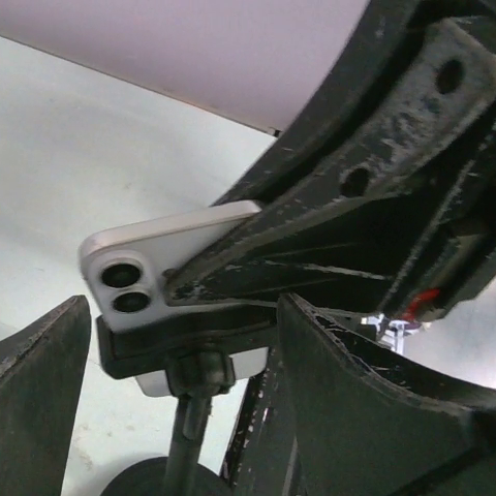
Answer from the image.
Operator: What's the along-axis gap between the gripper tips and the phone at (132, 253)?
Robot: 1.1 cm
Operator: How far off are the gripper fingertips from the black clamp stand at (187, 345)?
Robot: 3.7 cm
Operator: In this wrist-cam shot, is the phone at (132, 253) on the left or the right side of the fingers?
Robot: left
